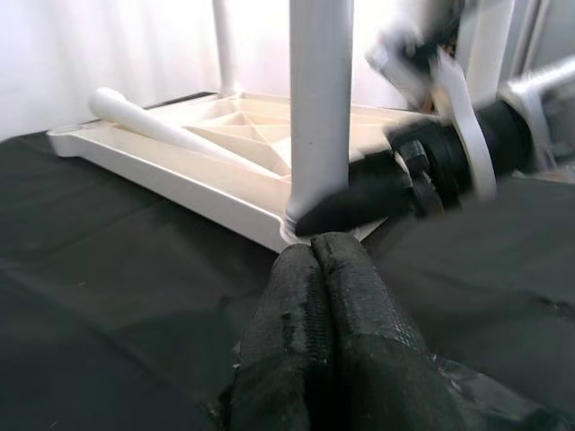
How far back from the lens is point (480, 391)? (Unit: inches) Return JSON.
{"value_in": 6.8}
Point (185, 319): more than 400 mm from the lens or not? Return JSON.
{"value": false}
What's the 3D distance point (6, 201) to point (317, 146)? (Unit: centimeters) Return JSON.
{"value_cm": 37.4}
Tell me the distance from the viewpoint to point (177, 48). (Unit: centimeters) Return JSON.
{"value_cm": 76.2}
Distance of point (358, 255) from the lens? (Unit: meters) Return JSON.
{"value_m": 0.082}
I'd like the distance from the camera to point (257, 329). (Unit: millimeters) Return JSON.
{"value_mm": 65}
